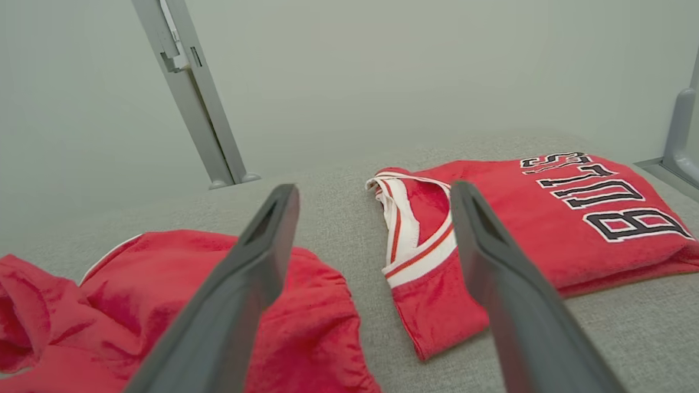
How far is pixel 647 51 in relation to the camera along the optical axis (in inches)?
27.33

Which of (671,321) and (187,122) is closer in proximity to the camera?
(671,321)

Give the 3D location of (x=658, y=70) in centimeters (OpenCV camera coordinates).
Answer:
(62.9, -25.5, 71.6)

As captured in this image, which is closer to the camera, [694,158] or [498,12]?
[498,12]

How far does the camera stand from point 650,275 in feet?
0.80

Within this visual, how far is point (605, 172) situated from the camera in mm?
302

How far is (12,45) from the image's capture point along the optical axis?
62.6cm

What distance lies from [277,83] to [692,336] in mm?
650

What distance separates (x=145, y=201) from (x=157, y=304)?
2.240 feet

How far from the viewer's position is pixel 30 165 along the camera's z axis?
0.74 m

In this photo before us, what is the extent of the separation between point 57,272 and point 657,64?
1020 millimetres

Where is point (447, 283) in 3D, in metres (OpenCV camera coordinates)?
(0.064, 0.056, 0.248)

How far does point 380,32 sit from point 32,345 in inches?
24.30

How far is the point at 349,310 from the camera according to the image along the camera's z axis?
7.58 inches

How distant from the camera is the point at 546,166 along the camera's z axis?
1.119ft

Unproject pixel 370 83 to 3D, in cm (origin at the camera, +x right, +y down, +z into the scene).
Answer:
(4.1, -21.4, 69.9)

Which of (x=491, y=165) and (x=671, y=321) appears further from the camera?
(x=491, y=165)

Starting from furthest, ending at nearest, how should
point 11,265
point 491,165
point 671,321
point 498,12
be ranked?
point 498,12, point 491,165, point 11,265, point 671,321

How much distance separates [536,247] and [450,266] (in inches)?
2.24

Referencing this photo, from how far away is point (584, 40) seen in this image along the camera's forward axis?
67.8 cm

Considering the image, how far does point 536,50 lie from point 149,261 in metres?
0.72

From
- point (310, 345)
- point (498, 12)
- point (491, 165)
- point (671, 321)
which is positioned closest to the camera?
point (310, 345)

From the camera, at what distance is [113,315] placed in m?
0.23
